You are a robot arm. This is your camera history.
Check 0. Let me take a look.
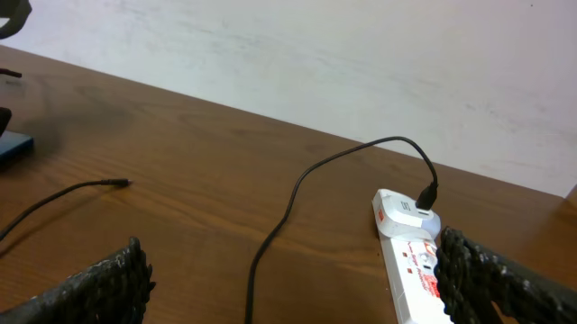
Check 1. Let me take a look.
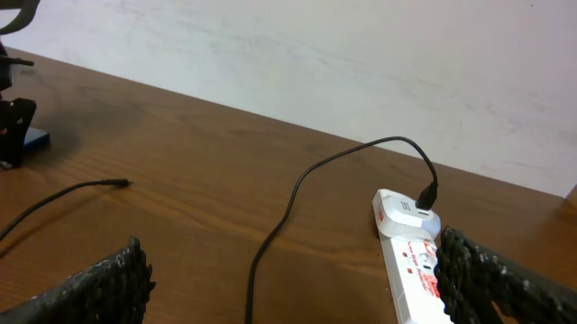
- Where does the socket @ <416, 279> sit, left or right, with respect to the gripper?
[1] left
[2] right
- 2
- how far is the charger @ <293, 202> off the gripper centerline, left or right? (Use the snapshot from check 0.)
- 9 millimeters right
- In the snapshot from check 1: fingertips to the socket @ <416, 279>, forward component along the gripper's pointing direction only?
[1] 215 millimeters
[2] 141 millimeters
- 2
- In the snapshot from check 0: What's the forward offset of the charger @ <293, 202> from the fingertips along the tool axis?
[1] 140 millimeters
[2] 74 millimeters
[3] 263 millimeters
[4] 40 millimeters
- 3
